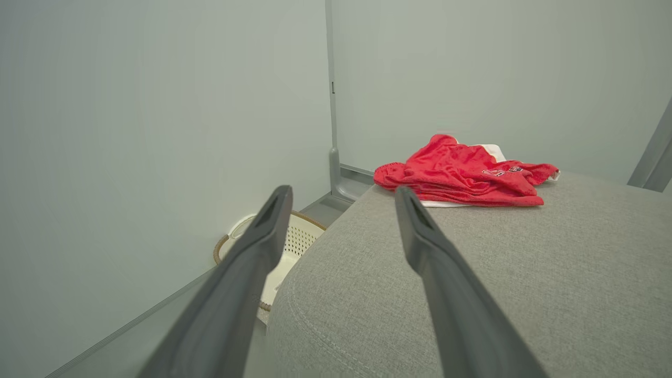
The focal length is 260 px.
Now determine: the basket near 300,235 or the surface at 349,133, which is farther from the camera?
The surface at 349,133.
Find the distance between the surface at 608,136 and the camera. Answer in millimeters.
616 millimeters.
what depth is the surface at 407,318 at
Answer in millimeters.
243 millimeters.
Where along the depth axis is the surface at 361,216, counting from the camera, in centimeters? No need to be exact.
38 centimeters.
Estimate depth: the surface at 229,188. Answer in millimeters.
620 millimeters.
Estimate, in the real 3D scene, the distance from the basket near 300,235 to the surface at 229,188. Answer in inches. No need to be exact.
9 inches.
